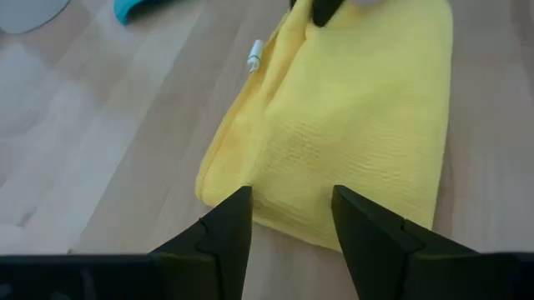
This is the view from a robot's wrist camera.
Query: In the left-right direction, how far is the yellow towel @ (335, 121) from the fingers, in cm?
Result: 1.9 cm to the right
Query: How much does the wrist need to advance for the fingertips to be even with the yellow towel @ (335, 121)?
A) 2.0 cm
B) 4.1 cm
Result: A)
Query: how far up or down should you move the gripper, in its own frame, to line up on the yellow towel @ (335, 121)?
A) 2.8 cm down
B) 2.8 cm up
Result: B)
